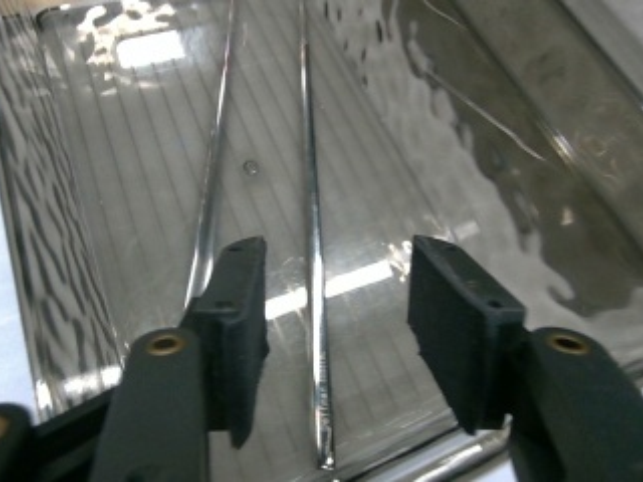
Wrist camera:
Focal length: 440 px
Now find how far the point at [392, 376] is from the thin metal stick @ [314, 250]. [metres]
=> 0.060 m
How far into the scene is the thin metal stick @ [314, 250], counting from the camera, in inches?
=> 7.4 in
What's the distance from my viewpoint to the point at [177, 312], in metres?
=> 0.169 m
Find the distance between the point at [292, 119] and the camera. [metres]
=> 0.215 m
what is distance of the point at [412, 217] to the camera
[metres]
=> 0.203 m
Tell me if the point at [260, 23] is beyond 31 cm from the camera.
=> no
